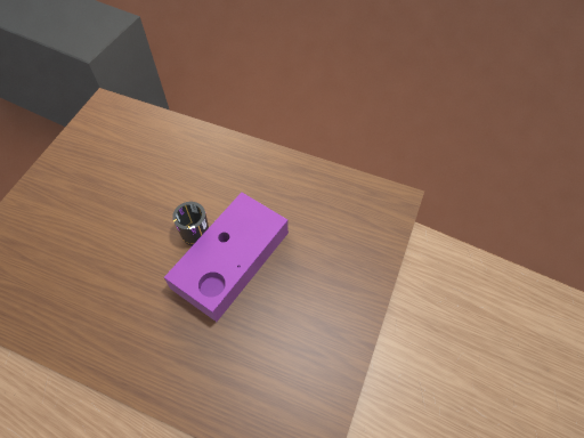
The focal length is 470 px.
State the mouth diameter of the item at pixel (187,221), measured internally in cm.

3.4cm

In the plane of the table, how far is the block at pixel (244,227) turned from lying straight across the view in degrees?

55°

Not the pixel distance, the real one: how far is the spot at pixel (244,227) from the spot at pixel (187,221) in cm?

9.1cm

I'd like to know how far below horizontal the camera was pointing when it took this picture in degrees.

59°

